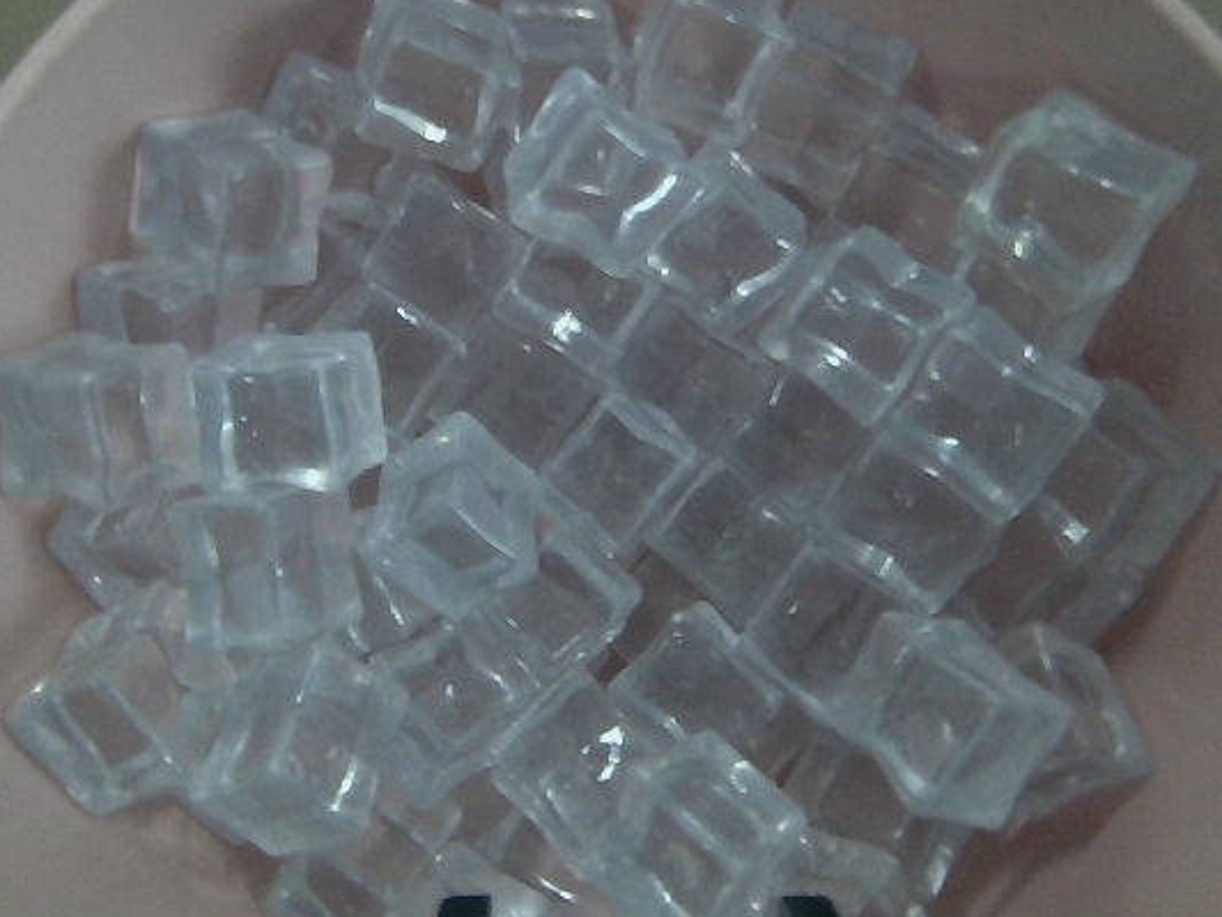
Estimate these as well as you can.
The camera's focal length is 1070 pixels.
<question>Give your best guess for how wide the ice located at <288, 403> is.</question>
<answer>~2.7cm</answer>
